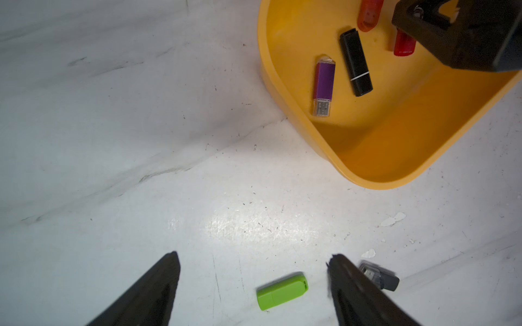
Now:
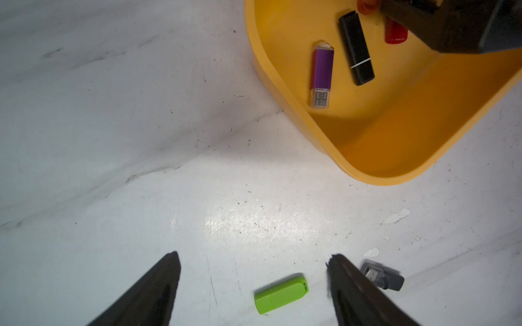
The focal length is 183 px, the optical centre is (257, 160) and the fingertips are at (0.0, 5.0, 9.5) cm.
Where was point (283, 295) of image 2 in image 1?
[284, 293]
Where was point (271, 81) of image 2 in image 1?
[277, 91]
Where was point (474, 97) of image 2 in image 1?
[464, 109]
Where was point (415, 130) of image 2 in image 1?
[409, 139]
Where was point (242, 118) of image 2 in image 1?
[249, 124]
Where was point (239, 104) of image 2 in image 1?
[247, 111]
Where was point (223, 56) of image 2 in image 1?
[233, 67]
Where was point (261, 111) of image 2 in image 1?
[267, 118]
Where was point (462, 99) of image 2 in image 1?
[453, 110]
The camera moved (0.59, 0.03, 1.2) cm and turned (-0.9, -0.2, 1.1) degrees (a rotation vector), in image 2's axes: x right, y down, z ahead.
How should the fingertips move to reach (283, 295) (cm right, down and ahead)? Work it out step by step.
Same point in image 1: (284, 293)
Lens distortion: small
With the camera's turn undone = (284, 293) rotated by (0.9, 0.2, -1.1) degrees = (287, 288)
Parallax in y = 288 - 295 = -7 px, too small to triangulate
Estimated depth ≈ 19.3 cm
Right of the camera ≈ 2.7 cm
Down from the camera ≈ 13.4 cm
From the fingertips = (right, down, depth) - fingertips = (2.7, 13.4, 19.3) - (0.0, 5.0, 9.5) = (2.7, 8.4, 9.8) cm
Between the fingers? no
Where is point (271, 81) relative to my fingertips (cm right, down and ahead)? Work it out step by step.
Same point in image 1: (277, 91)
Lens distortion: small
With the camera's turn undone = (277, 91) rotated by (0.9, 0.2, -1.1) degrees = (276, 87)
Parallax in y = 87 - 81 = 6 px, too small to triangulate
Estimated depth ≈ 10.4 cm
Right of the camera ≈ 0.8 cm
Down from the camera ≈ -4.2 cm
From the fingertips = (right, down, depth) - fingertips = (0.8, -4.2, 10.4) - (0.0, 5.0, 9.5) = (0.8, -9.2, 0.9) cm
Between the fingers? no
